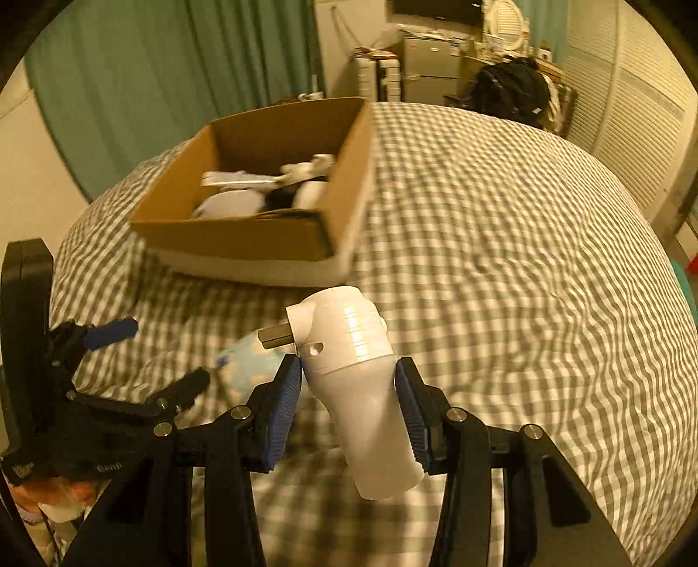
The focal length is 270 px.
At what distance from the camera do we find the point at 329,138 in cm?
28.0

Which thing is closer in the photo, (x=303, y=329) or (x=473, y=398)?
(x=303, y=329)

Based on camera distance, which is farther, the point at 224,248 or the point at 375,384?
the point at 224,248

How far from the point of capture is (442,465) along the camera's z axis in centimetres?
6.1

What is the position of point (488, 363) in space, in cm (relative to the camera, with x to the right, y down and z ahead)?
(12.1, 5.9, 19.9)

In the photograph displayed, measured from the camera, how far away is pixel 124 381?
8.06 inches

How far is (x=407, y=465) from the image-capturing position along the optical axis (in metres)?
0.10

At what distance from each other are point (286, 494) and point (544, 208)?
0.45m

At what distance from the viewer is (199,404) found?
198mm

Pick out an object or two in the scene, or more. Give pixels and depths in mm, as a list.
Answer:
- white plug adapter (354, 370): 107 mm
- cardboard box (244, 244): 194 mm

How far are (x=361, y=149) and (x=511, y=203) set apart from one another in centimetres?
22.0

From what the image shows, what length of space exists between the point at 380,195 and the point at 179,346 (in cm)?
28.9

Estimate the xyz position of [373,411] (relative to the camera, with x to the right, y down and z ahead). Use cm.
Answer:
(1.2, 5.1, 10.7)

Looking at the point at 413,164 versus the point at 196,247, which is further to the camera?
the point at 413,164

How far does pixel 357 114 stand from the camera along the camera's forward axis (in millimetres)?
247

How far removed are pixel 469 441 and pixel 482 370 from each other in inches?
6.32

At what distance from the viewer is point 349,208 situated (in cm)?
20.7

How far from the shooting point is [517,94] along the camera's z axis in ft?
2.59
